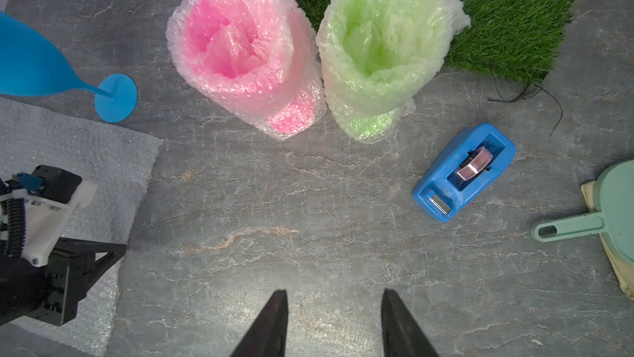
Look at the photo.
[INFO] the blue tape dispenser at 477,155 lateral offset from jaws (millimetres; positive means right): 158
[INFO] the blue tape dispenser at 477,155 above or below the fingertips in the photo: above
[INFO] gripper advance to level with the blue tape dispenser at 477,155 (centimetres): 18
